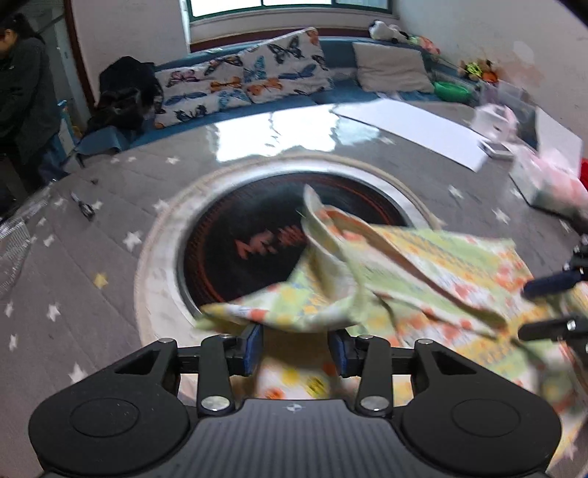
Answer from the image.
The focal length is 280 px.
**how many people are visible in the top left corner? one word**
One

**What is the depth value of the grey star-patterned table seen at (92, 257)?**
251 mm.

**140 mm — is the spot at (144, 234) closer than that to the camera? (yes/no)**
No.

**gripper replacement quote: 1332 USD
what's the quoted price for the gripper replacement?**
1332 USD

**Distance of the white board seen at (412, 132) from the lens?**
397 mm.

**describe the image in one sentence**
A black gripper is at a patterned pale green, yellow and orange cloth lying over a dark round panel on a grey star-print surface, with cushions behind.

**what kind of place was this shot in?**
It's an indoor room with a cushioned bench seat under a window.

